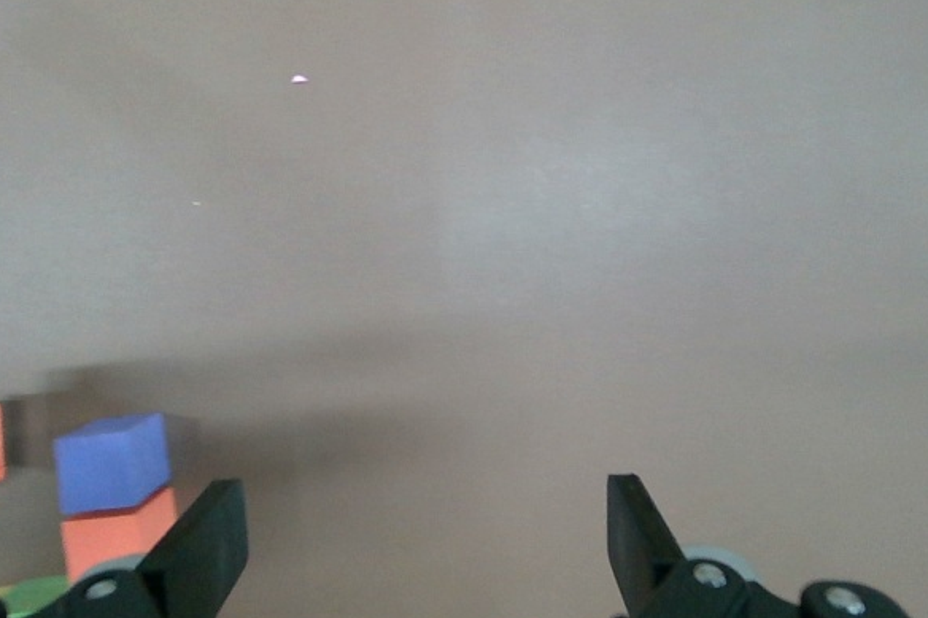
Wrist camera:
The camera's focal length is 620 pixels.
To grab the purple block, do I steer left or right? left
How far away along the pointing direction is the purple block from the gripper fingertips? Answer in centimeters. Leave out the unit. 29.9
